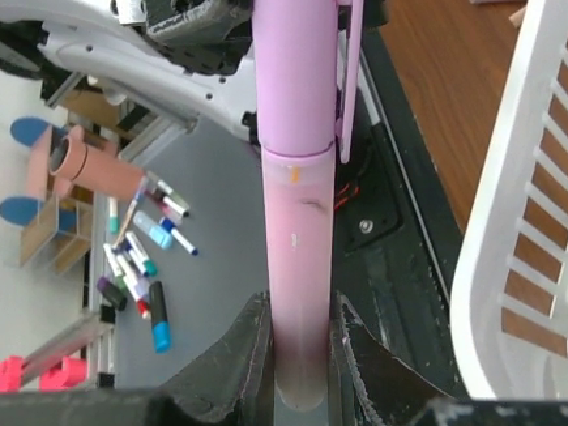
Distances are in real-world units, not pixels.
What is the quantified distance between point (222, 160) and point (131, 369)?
32.1 cm

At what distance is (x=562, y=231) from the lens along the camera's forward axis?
32.3 cm

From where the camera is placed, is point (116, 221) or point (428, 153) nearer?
point (428, 153)

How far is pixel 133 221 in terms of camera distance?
2.739 feet

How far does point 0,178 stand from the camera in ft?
8.12

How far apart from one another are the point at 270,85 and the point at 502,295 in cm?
23.3

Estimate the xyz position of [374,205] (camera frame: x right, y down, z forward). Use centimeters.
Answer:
(9.2, -0.7, 52.1)

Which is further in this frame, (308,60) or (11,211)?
(11,211)

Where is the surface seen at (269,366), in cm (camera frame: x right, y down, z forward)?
(-0.2, 2.7, 8.9)

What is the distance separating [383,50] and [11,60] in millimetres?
383

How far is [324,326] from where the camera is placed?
0.399 ft

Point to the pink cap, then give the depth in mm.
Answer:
[298, 21], 82 mm

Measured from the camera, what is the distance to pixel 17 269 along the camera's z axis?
7.617ft

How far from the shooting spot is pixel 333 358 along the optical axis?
9.3cm

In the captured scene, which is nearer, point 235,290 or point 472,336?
point 472,336

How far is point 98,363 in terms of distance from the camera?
77.0cm

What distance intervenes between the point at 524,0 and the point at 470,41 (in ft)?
0.19

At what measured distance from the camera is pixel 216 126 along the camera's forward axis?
77.8 centimetres
